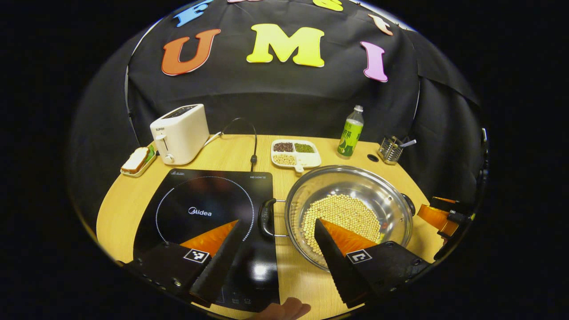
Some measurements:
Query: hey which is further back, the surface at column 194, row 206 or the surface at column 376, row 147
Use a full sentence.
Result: Of the surface at column 194, row 206 and the surface at column 376, row 147, the one with the larger depth is the surface at column 376, row 147.
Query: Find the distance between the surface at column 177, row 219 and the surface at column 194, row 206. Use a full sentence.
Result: In the real scene, the surface at column 177, row 219 and the surface at column 194, row 206 are separated by 1.8 in, point to point.
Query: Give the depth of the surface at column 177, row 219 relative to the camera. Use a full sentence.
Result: The surface at column 177, row 219 is at a depth of 6.8 in.
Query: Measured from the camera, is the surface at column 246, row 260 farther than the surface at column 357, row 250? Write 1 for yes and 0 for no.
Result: 1
